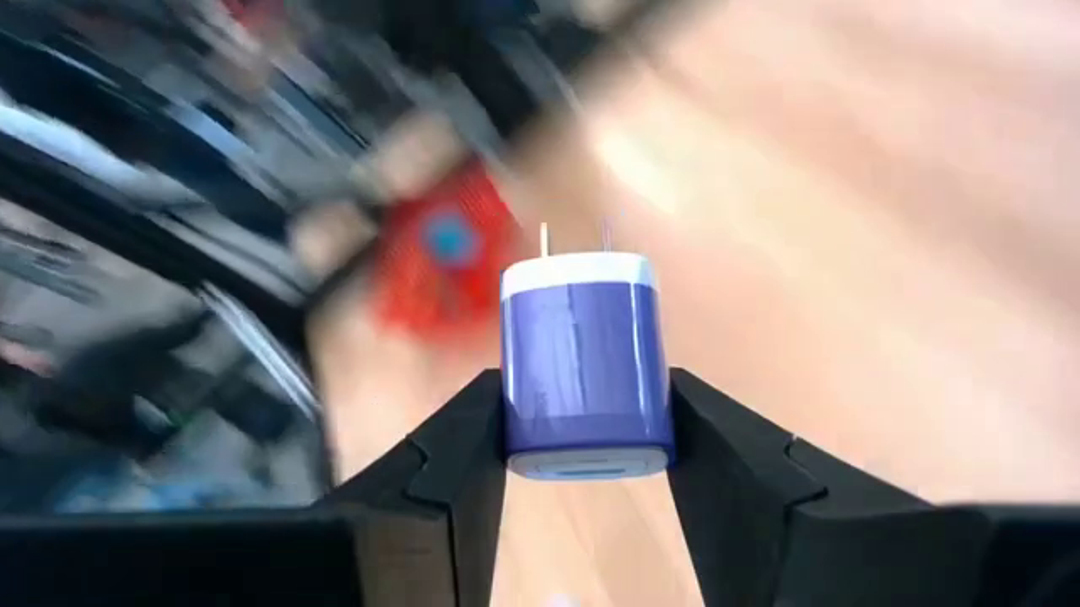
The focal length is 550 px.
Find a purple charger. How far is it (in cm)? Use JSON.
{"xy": [586, 390], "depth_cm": 8.9}
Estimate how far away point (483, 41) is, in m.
0.56
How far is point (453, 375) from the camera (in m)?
0.50
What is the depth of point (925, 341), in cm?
30.7
